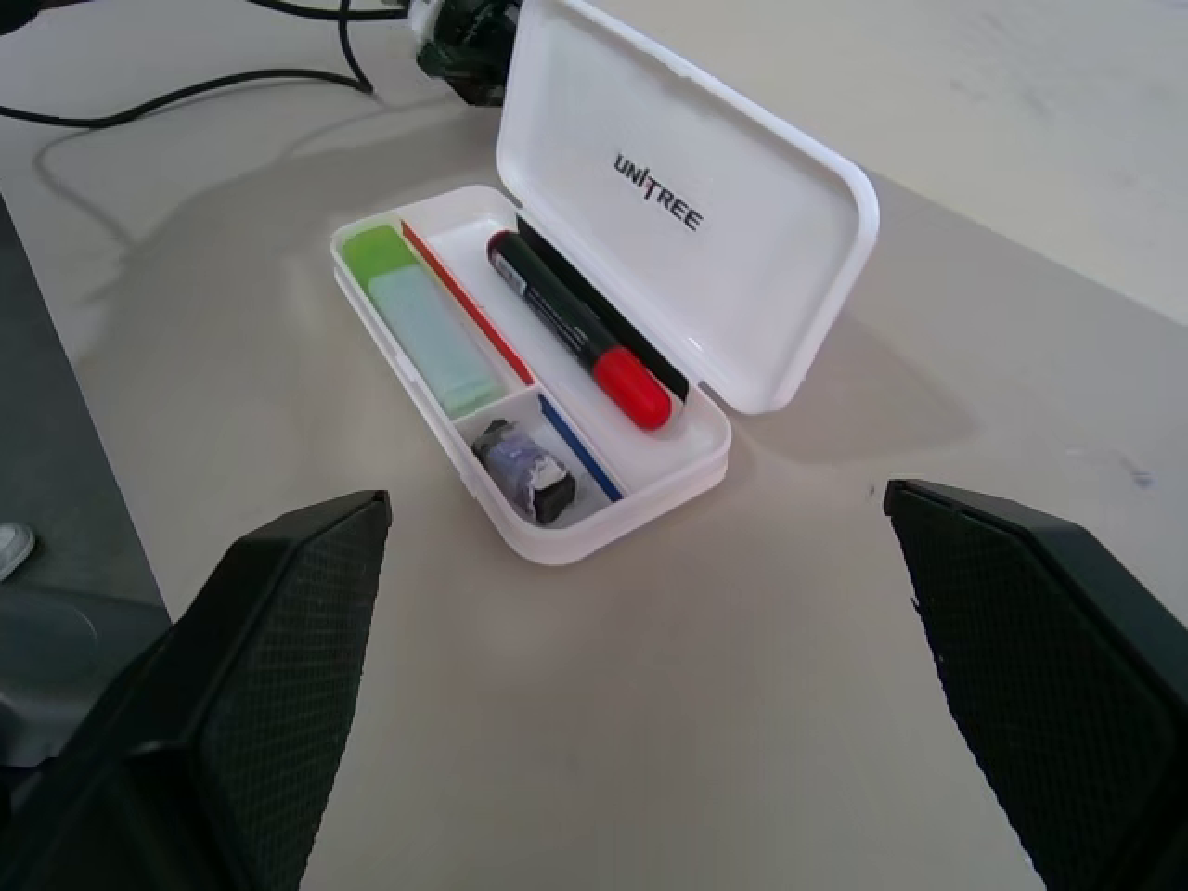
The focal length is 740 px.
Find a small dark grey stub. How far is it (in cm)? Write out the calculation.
Position in the image: (524, 466)
Endpoints: (501, 490), (548, 451)
Size in the image = √((548 − 501)² + (490 − 451)²) = 61 px
Real size ≈ 2.1 cm
Depth = focal length × real size ÷ size in the image = 740 × 2.1 ÷ 61 = 25.5 cm
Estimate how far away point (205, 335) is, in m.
0.326
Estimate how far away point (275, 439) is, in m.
0.286
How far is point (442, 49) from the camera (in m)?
0.382
